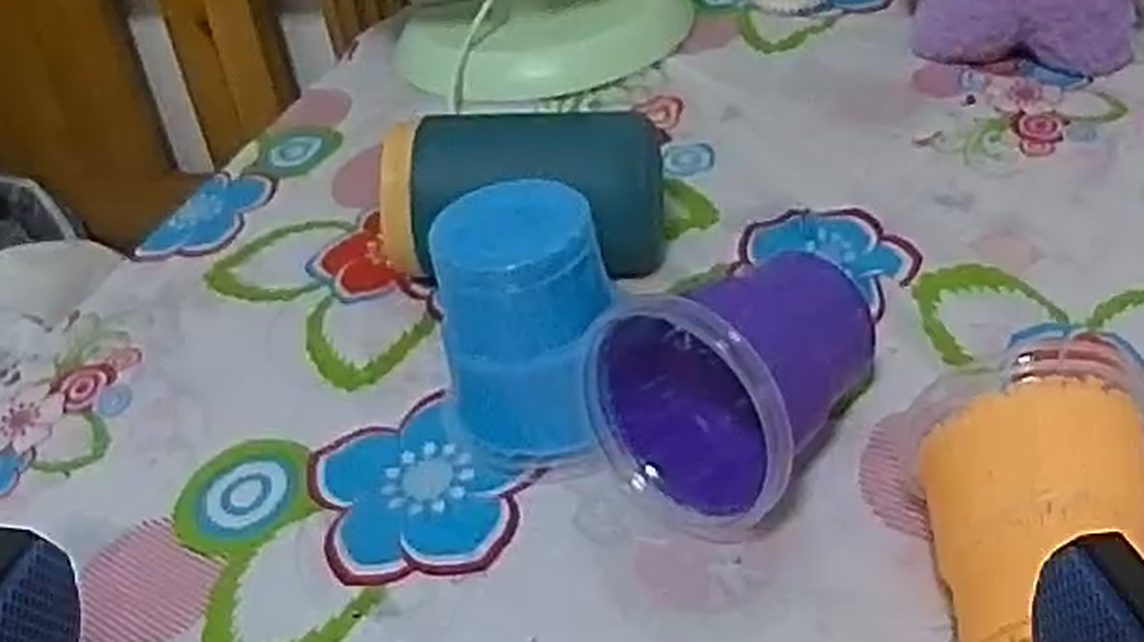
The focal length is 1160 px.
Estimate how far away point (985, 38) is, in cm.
56.1
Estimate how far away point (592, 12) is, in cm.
65.1
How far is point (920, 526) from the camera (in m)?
0.336
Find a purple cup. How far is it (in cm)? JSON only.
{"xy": [712, 388], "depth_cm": 35.0}
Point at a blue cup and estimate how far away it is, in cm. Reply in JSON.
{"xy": [515, 253], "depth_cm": 35.4}
